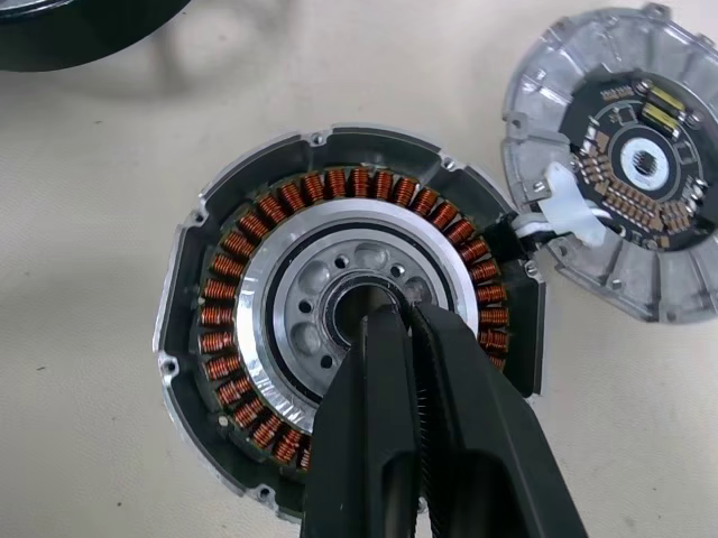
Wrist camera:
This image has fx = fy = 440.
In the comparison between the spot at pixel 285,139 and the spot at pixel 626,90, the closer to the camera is the spot at pixel 285,139.
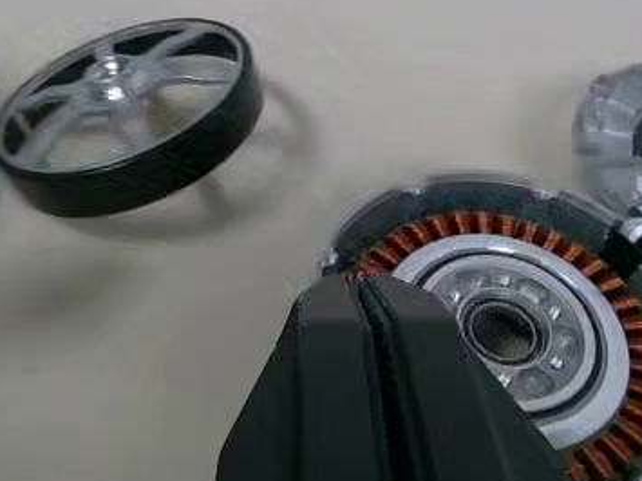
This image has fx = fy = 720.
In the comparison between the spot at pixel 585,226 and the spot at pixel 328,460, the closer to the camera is the spot at pixel 328,460.
